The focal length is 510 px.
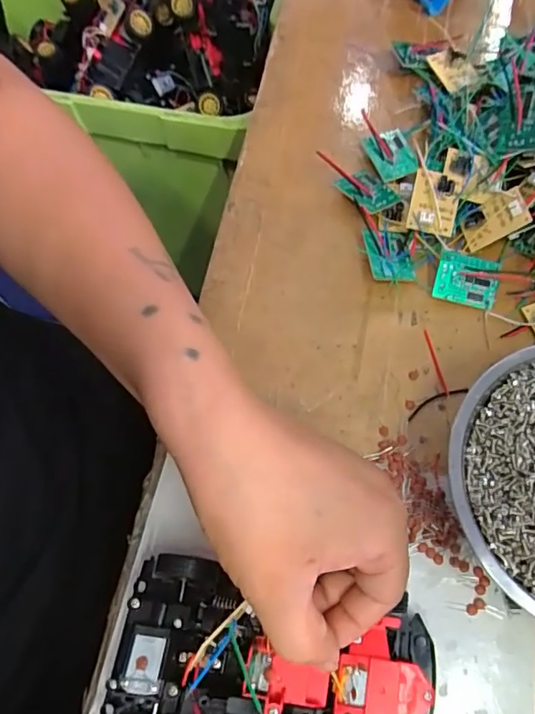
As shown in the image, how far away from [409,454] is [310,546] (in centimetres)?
11.7

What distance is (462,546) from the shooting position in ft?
0.83

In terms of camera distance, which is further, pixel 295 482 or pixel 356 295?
pixel 356 295

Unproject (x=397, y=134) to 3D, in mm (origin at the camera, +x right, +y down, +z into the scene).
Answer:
(93, -155, 374)

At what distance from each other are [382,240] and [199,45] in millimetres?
401

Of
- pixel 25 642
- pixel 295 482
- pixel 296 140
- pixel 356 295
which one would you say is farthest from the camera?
pixel 296 140

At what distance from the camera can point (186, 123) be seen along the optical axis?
50.3cm

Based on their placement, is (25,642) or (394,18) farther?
(394,18)

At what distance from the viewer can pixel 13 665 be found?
0.25 m

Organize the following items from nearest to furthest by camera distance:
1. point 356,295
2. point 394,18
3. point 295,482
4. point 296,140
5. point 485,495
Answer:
point 295,482 → point 485,495 → point 356,295 → point 296,140 → point 394,18

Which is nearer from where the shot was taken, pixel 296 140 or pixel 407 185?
pixel 407 185

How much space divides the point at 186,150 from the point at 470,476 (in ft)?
1.39

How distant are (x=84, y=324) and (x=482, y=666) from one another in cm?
24.7

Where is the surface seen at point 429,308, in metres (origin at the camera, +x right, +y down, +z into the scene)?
(0.103, -0.030, 0.320)

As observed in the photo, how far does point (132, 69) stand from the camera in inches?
23.29

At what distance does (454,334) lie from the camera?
1.032 ft

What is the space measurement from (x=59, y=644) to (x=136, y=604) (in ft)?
0.29

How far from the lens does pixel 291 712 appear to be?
199 millimetres

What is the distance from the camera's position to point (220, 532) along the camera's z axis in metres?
0.18

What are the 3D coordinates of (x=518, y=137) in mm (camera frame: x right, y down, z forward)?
(158, -135, 320)

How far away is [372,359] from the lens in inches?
12.17

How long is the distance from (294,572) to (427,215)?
23.7cm

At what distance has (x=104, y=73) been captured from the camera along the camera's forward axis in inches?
23.64
